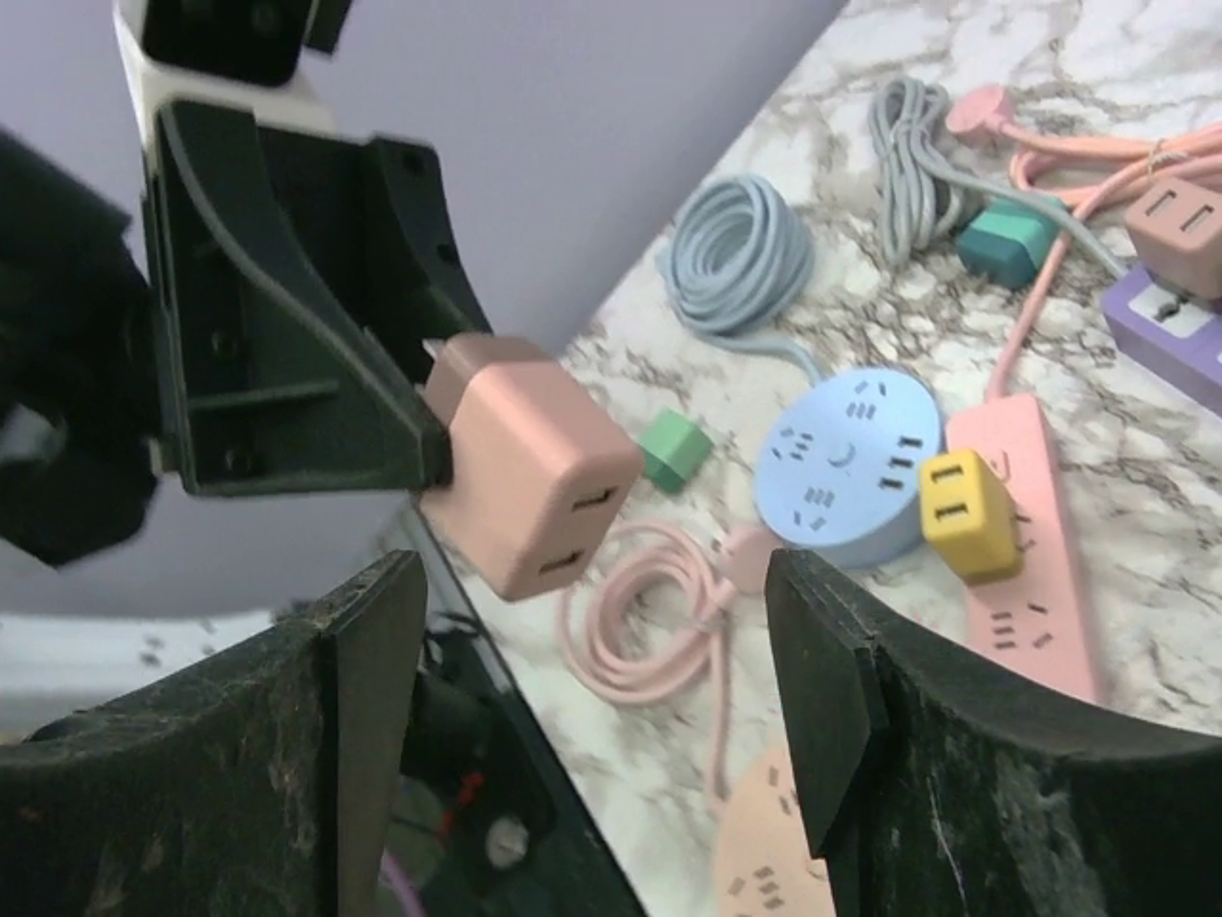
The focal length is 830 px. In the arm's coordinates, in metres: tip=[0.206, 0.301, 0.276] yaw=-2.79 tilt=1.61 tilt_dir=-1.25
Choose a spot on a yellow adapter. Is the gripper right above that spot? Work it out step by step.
Yellow adapter: at (970, 514)
Spot straight below the gripper: (1061, 890)
Gap right in the picture ≈ 0.030 m (measured in the arm's xy plane; from this camera angle, the point appears left of the landing spot)
Gap up in the picture ≈ 0.113 m
Picture right, in the arm's axes = (cos(yaw), sin(yaw)) = (cos(-2.79), sin(-2.79)) = (-0.939, -0.344)
Picture up, in the arm's axes = (-sin(yaw), cos(yaw)) = (0.344, -0.939)
Move = gap right * picture right + gap up * picture up = 0.030 * (-0.939, -0.344) + 0.113 * (0.344, -0.939) = (0.011, -0.116) m
New position = tip + move = (0.206, 0.301) + (0.011, -0.116) = (0.217, 0.185) m
Distance to move = sqrt(0.011^2 + (-0.116)^2) = 0.117 m
Lined up (within 0.02 m)? 0.117 >= 0.02, so no
